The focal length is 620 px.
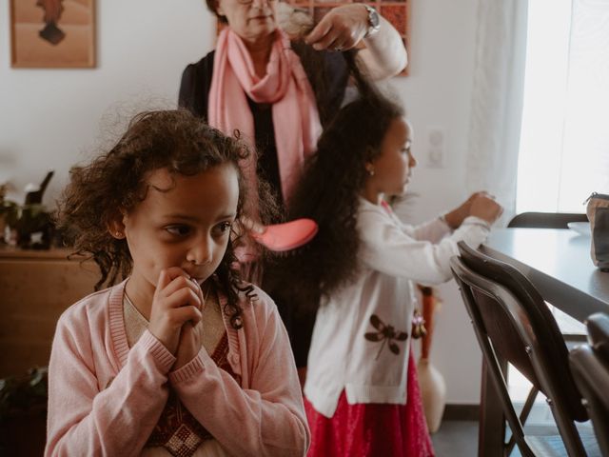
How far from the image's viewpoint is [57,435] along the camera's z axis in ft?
2.45

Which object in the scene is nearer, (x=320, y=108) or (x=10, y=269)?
(x=320, y=108)

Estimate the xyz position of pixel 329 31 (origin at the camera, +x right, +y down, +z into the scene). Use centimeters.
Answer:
(5, -40, 128)

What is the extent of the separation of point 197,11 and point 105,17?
0.38 metres

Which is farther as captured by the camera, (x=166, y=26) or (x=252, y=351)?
(x=166, y=26)

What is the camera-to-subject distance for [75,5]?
251cm

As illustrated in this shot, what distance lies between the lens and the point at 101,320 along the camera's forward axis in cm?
80

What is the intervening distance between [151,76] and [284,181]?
1170mm

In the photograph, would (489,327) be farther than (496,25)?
No

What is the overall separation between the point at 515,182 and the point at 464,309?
553 mm

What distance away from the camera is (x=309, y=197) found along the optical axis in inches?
61.6

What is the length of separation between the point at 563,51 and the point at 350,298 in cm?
151

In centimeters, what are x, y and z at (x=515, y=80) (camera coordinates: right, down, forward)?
(81, -57, 239)

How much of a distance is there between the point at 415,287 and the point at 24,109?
5.79ft

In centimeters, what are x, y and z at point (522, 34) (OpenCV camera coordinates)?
(83, -73, 237)

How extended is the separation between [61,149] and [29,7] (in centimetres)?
58

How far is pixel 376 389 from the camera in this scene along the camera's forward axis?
148 cm

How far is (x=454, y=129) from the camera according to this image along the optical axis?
2500mm

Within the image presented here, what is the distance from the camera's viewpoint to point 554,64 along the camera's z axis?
243cm

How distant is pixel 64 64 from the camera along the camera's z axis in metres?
2.54

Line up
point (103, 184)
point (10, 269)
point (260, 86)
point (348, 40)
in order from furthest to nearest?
point (10, 269) > point (260, 86) > point (348, 40) > point (103, 184)

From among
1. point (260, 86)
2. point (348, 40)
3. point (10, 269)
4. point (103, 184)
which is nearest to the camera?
point (103, 184)

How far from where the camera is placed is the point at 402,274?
1.48m
